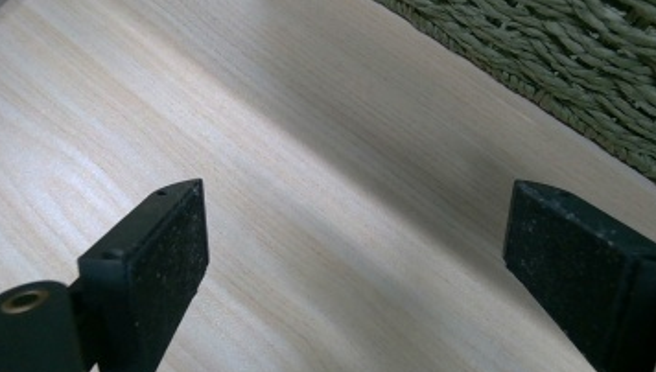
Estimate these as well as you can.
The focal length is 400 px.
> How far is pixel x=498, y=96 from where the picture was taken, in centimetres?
14.1 centimetres
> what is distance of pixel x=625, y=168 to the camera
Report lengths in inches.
5.3 inches
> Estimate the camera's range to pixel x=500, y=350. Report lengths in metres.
0.126 metres
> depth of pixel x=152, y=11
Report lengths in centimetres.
15.2 centimetres
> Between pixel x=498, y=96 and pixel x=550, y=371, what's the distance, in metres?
0.090 metres
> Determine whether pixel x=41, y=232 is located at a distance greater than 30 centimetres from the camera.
No
